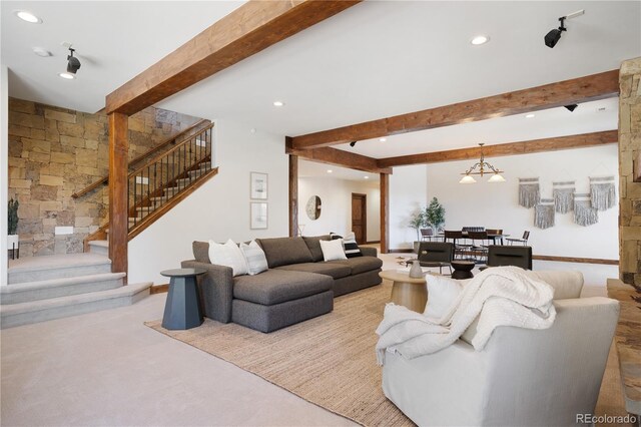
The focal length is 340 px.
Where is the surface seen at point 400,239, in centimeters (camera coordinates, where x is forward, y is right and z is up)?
(1094, 256, -82)

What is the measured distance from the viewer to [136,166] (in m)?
6.21

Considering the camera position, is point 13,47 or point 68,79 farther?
point 68,79

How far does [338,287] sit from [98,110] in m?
4.81

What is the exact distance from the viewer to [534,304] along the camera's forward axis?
137 centimetres

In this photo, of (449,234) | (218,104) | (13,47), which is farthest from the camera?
(449,234)

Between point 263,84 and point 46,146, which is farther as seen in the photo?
point 46,146

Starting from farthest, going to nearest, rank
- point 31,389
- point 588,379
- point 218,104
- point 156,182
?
point 156,182 > point 218,104 > point 31,389 > point 588,379

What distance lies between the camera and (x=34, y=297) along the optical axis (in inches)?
155

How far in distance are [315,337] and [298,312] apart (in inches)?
17.2

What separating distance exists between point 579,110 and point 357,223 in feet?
28.8

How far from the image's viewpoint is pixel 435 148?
822 cm

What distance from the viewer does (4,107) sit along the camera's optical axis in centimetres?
384

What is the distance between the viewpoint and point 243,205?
20.7 ft

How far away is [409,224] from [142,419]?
9.98 meters

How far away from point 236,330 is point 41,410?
1619mm

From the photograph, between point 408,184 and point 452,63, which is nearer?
point 452,63

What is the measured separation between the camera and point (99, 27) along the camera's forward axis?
3.02 meters

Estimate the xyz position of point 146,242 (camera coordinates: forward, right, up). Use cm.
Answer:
(504, -258, -42)

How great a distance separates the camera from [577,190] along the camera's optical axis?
8.70 metres

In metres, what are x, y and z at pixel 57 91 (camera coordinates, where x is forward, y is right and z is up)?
(4.67, -3.62, 1.67)

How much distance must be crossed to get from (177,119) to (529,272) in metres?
6.92

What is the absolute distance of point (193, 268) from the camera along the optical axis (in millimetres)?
3828
